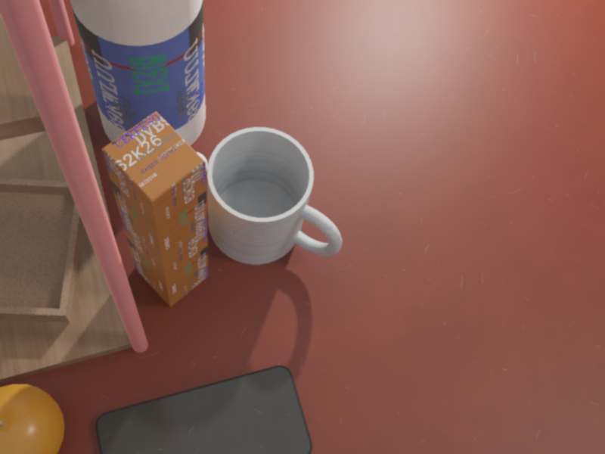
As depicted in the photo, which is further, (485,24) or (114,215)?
(485,24)

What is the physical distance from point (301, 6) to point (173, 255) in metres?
0.324

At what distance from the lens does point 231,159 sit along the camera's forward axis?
0.578 meters

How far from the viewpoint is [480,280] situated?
0.618 meters

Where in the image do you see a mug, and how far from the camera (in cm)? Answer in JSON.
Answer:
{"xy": [263, 190], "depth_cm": 62.5}

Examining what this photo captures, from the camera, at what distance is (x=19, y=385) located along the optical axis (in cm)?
50.5

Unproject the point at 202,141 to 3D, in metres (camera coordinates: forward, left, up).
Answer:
(0.641, 0.086, 0.073)

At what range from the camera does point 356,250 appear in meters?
0.616

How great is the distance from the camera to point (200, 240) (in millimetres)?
513

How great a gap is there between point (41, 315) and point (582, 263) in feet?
1.434

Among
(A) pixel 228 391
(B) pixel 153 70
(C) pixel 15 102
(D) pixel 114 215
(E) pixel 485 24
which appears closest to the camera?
(C) pixel 15 102

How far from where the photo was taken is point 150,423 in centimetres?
53.7

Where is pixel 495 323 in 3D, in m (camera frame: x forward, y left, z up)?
(0.604, -0.156, -0.078)

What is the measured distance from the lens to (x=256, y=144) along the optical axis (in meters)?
0.571

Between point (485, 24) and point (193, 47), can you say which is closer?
point (193, 47)

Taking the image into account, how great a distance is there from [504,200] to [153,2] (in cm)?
34.9

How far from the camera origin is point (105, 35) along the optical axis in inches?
19.00

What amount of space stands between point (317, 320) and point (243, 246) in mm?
84
